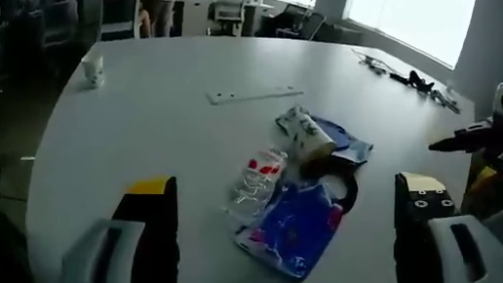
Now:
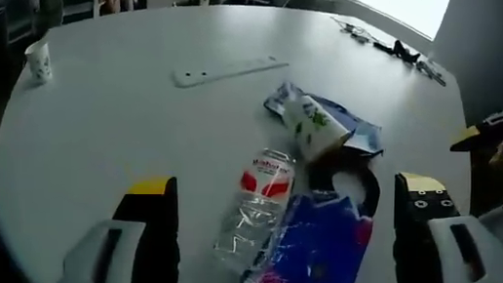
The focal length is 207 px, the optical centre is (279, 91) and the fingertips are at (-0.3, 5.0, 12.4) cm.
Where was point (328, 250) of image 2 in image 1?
[304, 223]
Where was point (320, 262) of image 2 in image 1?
[293, 228]
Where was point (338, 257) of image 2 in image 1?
[310, 230]
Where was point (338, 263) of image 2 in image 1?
[309, 235]
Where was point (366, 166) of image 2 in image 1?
[352, 173]
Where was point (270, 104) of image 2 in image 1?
[280, 121]
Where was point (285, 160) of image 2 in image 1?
[278, 154]
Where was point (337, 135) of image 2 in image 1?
[322, 142]
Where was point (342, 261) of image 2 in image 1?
[313, 234]
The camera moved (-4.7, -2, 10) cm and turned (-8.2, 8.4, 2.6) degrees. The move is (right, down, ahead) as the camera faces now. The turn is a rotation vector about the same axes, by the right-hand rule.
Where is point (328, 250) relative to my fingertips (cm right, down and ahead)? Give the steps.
Match in image 1: (304, 223)
Lens distortion: too large to triangulate
Depth ≈ 15.1 cm
Right of the camera ≈ 4.7 cm
Down from the camera ≈ 15.3 cm
Offset = (right, down, depth) - fingertips = (4.7, 15.3, 15.1) - (-0.3, 5.0, 12.4) = (5.0, 10.3, 2.7) cm
Would closing now pinch that exact spot? no
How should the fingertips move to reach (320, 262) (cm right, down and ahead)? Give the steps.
Match in image 1: (293, 228)
Lens distortion: too large to triangulate
Depth ≈ 13.9 cm
Right of the camera ≈ 3.7 cm
Down from the camera ≈ 15.7 cm
Offset = (right, down, depth) - fingertips = (3.7, 15.7, 13.9) - (-0.3, 5.0, 12.4) = (4.0, 10.7, 1.5) cm
Would closing now pinch that exact spot? no
